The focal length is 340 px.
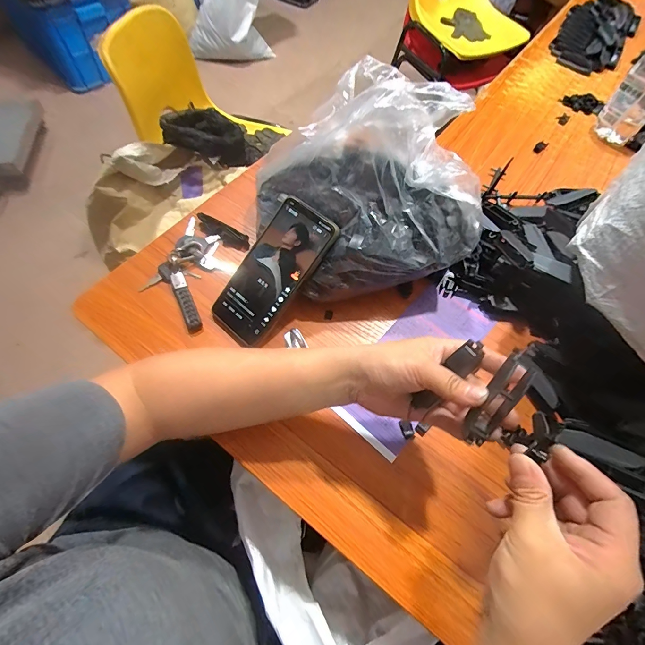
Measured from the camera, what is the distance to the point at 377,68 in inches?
16.60

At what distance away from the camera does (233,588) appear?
384 millimetres

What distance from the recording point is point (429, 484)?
0.341 m

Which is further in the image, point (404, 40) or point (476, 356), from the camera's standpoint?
point (404, 40)

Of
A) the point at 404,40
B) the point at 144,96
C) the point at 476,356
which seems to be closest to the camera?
the point at 476,356

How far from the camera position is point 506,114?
2.092ft

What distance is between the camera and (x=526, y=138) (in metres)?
0.607

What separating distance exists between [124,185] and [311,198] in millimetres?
523

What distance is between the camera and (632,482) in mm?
312

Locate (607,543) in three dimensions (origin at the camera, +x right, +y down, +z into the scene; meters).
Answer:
(0.154, 0.120, 0.185)

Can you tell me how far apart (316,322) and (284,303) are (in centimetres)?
5.4

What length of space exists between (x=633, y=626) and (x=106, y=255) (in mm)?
991

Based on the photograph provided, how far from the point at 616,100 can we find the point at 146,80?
922 mm

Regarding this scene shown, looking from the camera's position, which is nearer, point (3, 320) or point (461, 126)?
point (461, 126)

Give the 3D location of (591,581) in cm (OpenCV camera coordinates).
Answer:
(14.4, 13.8, 18.2)

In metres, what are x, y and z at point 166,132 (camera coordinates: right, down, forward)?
(-0.384, -0.469, 0.843)

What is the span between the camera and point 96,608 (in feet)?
0.662

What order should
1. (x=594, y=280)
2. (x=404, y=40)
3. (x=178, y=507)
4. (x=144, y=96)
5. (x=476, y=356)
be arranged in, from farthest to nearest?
(x=404, y=40) > (x=144, y=96) > (x=178, y=507) > (x=594, y=280) > (x=476, y=356)

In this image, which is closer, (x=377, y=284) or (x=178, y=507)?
(x=377, y=284)

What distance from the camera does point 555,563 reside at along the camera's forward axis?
0.189m

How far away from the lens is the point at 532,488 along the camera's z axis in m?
0.210

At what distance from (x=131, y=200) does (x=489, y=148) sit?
2.369 feet

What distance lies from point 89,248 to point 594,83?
1.462 metres
